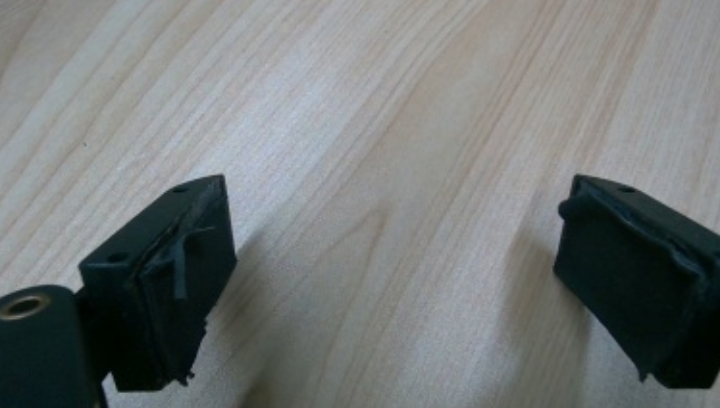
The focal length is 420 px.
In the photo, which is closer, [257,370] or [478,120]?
[257,370]

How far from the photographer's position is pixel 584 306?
0.10m

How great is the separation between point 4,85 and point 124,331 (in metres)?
0.11

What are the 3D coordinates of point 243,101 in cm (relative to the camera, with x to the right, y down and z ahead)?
(-3.3, -3.0, 12.1)

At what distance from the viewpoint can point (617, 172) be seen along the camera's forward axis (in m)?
0.11

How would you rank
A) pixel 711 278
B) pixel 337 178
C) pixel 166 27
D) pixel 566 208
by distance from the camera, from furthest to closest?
pixel 166 27, pixel 337 178, pixel 566 208, pixel 711 278

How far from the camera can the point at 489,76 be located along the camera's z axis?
0.409 feet

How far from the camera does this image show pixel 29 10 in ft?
0.45

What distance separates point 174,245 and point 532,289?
7.8 centimetres

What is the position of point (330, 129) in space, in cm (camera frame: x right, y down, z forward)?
(-0.8, -2.1, 11.7)

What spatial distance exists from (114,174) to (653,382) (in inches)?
5.49

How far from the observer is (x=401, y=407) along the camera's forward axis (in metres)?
0.09

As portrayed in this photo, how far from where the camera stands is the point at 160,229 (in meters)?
0.07

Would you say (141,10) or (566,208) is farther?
(141,10)

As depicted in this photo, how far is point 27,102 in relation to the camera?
0.12 metres

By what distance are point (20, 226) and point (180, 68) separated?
0.06 meters

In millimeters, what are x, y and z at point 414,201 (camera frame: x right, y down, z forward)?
(14, -1, 108)

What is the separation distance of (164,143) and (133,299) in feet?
0.22

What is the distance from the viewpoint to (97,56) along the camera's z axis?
129 millimetres

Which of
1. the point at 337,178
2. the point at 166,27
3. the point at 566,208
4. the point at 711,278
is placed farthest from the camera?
the point at 166,27

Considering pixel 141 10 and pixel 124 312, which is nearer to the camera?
pixel 124 312

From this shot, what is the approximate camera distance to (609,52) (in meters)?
0.13

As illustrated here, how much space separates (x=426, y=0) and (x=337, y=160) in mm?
67
